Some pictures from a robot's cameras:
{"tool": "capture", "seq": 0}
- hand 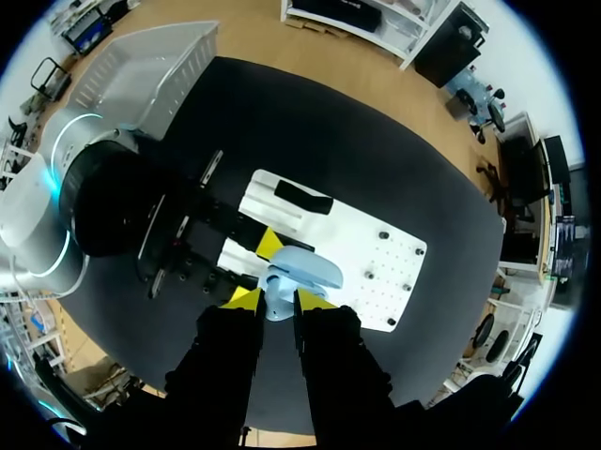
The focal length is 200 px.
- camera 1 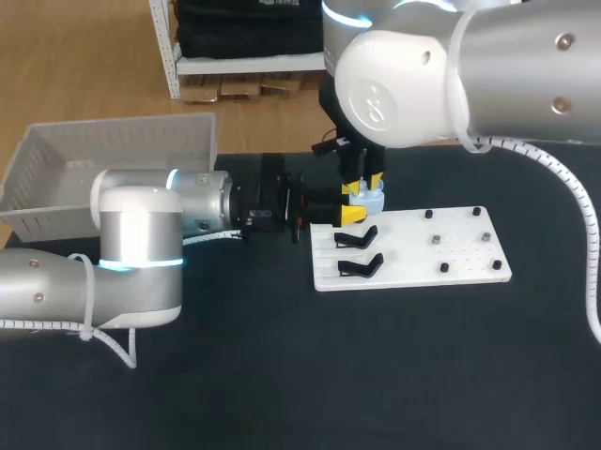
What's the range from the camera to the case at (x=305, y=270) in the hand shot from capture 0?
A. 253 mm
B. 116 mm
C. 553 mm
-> B
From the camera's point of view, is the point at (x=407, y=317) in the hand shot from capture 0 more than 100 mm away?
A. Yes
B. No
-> A
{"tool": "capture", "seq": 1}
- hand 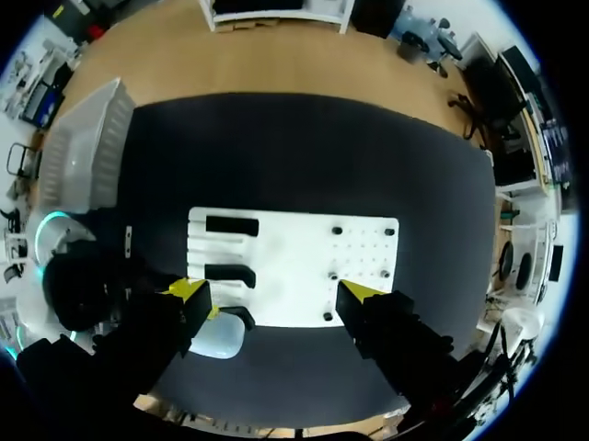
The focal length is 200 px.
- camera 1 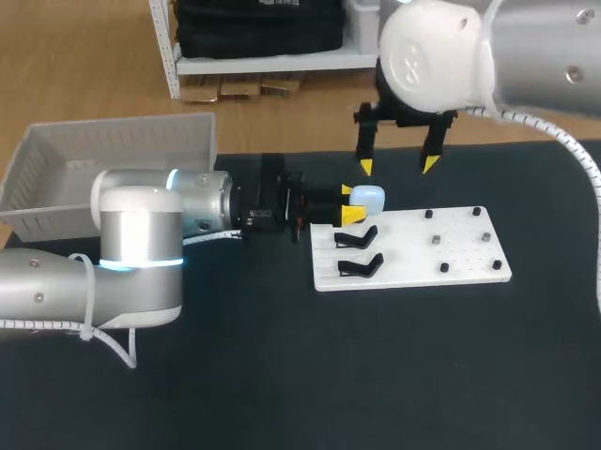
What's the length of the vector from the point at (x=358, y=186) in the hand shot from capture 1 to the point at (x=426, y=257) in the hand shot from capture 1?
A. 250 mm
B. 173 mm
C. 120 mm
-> B
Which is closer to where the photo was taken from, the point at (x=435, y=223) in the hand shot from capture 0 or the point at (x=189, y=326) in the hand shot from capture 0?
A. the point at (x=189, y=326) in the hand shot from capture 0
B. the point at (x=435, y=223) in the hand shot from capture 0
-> A
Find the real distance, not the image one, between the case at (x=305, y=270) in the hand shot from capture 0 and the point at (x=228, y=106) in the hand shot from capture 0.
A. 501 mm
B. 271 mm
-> B
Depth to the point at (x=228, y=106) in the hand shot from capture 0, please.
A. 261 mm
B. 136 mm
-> A
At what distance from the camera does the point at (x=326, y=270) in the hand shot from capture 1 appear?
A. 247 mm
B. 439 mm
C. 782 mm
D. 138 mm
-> A
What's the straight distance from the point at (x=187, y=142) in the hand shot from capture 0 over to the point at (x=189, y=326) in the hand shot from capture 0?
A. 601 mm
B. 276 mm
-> B
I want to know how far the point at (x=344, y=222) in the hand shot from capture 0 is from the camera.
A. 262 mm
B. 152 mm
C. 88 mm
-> A
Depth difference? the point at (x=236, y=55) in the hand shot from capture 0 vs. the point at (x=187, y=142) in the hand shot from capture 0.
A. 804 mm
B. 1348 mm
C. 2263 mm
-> A
